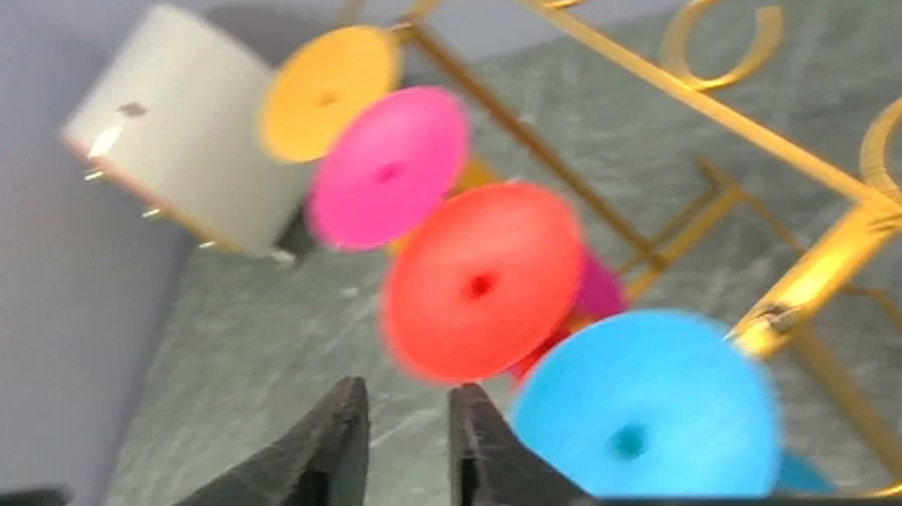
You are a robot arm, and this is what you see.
### How far does the TCP still need to travel forward to reach the level of the gold rack at (883, 212)?
59mm

### hmm, the gold rack at (883, 212)... left of my hand or right?
Right

